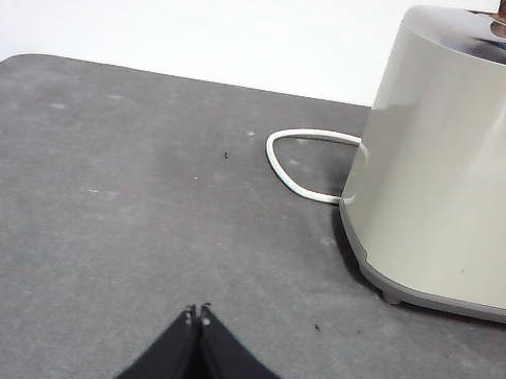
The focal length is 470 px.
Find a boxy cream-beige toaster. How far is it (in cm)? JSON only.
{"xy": [431, 199], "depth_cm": 28.9}
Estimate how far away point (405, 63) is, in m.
0.308
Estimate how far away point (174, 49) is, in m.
0.726
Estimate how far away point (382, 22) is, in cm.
69.5
